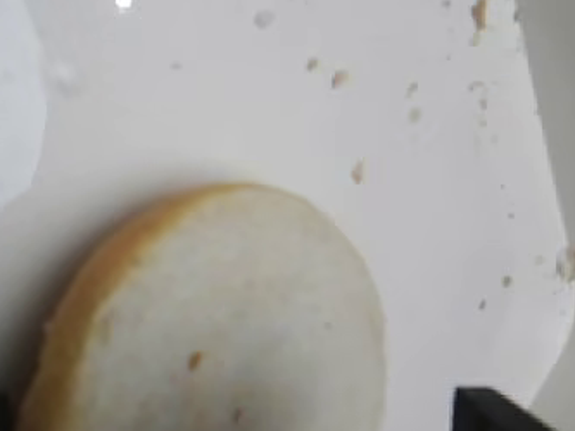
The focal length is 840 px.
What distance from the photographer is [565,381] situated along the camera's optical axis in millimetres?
261

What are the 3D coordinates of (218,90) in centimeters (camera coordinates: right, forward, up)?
(-1.2, 14.2, 2.1)

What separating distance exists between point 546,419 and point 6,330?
18.4 cm

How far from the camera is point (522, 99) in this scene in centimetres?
22.2

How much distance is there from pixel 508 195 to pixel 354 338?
8.6 centimetres

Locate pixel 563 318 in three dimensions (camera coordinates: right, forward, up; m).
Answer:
(0.083, 0.264, -0.031)

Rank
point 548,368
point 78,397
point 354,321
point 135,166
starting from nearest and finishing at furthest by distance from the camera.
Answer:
point 78,397 → point 135,166 → point 354,321 → point 548,368

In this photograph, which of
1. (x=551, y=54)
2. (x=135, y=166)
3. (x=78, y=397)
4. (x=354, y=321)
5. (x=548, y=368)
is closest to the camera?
(x=78, y=397)

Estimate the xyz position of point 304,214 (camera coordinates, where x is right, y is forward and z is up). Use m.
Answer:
(0.003, 0.143, 0.000)

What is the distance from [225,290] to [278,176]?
0.112 ft

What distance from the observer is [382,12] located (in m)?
0.17

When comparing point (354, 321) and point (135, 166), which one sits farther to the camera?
point (354, 321)

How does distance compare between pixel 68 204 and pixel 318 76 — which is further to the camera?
pixel 318 76

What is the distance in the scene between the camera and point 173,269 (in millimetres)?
121

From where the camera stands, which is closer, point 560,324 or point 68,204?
point 68,204

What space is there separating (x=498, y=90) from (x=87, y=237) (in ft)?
0.40

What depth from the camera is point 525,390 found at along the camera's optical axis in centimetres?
25.3

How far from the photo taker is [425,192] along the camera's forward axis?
0.639ft

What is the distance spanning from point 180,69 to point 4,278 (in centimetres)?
4.4

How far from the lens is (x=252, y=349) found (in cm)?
13.6

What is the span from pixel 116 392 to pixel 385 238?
0.09 meters

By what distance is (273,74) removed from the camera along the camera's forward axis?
152 mm

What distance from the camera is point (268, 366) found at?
0.457 ft
